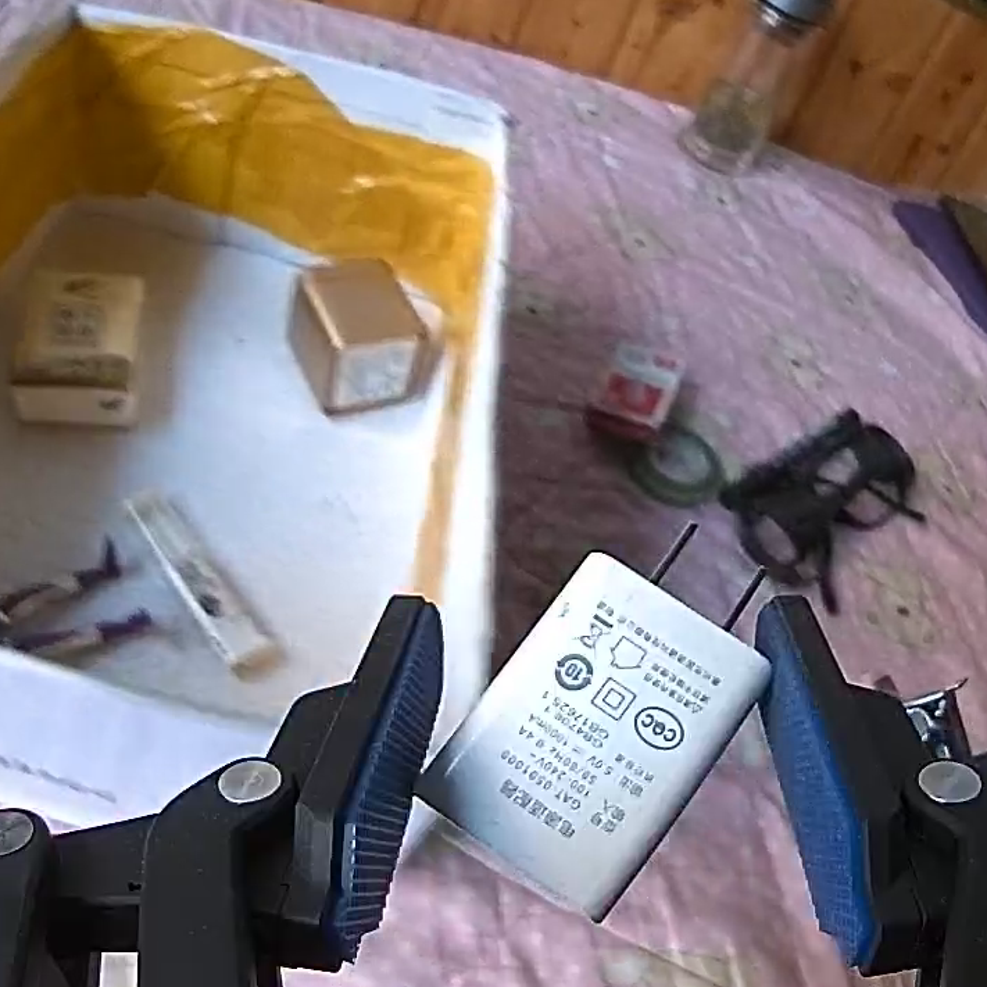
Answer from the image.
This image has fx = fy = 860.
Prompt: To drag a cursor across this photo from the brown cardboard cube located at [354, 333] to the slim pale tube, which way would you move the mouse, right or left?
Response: left

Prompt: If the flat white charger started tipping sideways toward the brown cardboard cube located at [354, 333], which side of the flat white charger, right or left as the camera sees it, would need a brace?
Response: left

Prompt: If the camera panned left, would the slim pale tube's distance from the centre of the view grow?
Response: no

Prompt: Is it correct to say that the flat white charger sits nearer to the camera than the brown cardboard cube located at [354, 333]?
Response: yes

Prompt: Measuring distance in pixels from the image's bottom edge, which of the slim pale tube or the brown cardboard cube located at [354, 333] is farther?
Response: the brown cardboard cube

